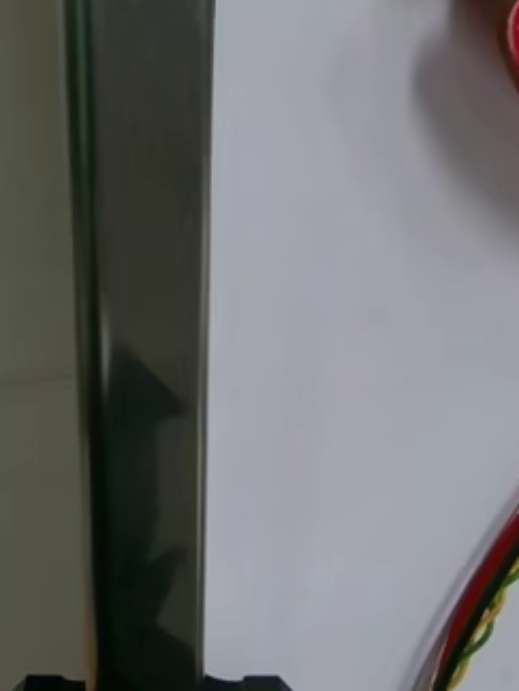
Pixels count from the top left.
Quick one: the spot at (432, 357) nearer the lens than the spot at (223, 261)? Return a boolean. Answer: False
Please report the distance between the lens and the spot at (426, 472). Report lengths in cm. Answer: 15.7
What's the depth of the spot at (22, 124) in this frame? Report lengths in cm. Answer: 10.4
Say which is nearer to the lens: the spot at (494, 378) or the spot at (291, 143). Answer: spot at (291, 143)
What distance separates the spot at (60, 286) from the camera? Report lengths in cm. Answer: 11.4
